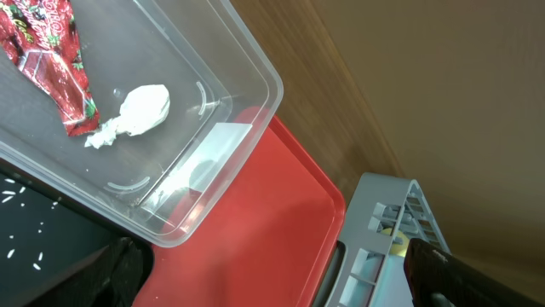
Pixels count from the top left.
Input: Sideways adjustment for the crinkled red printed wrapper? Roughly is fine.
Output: Looks like 18cm left.
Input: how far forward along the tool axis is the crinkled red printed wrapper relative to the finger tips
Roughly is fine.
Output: Approx. 16cm.
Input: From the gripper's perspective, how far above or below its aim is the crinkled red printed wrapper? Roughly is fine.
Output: Should be 6cm up.
